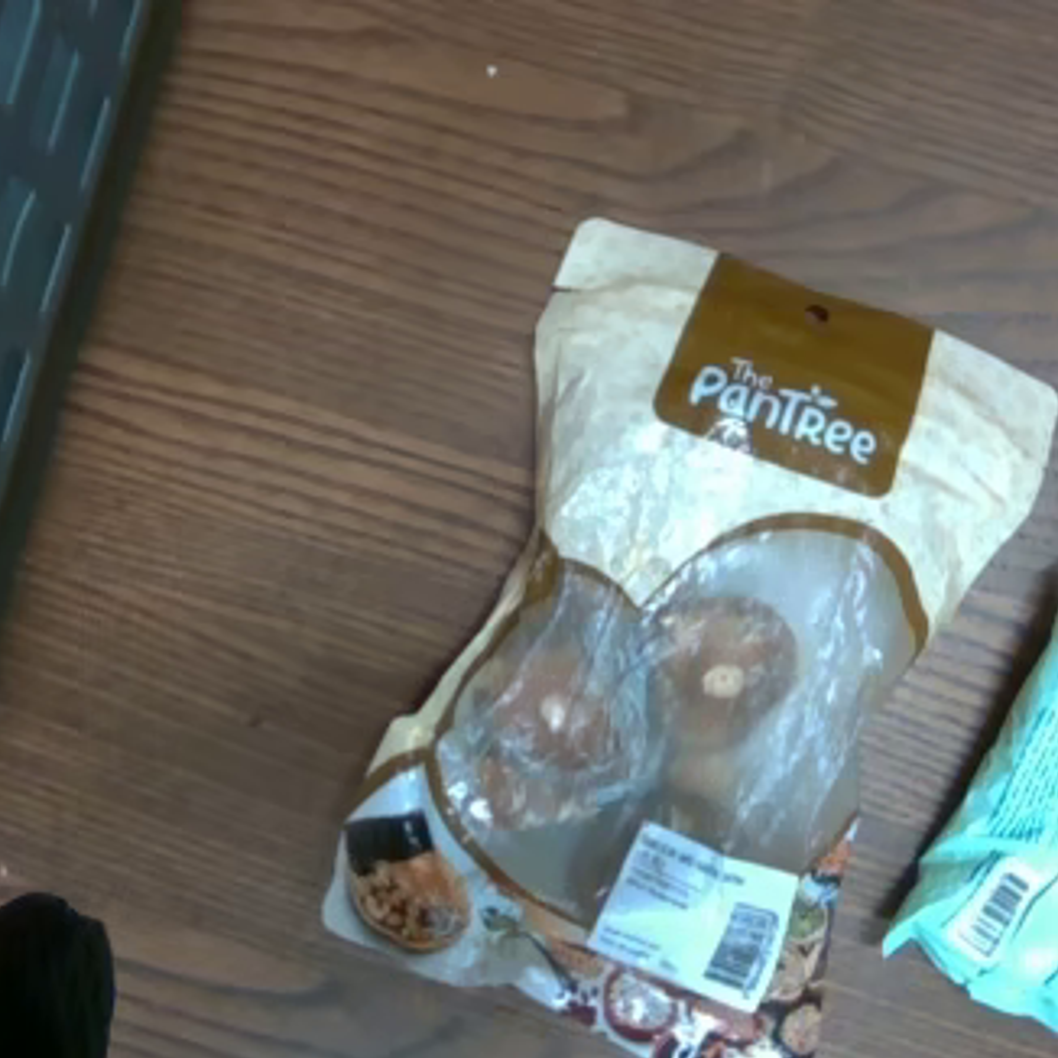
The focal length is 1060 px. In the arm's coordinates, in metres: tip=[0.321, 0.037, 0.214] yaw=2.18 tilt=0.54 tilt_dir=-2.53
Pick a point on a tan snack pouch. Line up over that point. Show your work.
Tan snack pouch: pixel (592, 848)
Where the gripper would land: (597, 770)
Offset right in the image ≈ -0.001 m
Offset up in the image ≈ -0.021 m
Image right, in the arm's axes = (cos(yaw), sin(yaw)) = (cos(2.18), sin(2.18)) = (-0.572, 0.820)
Image up, in the arm's axes = (-sin(yaw), cos(yaw)) = (-0.820, -0.572)
Move = offset right * image right + offset up * image up = -0.001 * (-0.572, 0.820) + (-0.021) * (-0.820, -0.572) = (0.018, 0.011) m
Goal = tip + move = (0.321, 0.037) + (0.018, 0.011) = (0.339, 0.048) m
Distance to move = sqrt(0.018^2 + 0.011^2) = 0.021 m
Lined up before moving (within 0.02 m)? 0.021 >= 0.02, so no
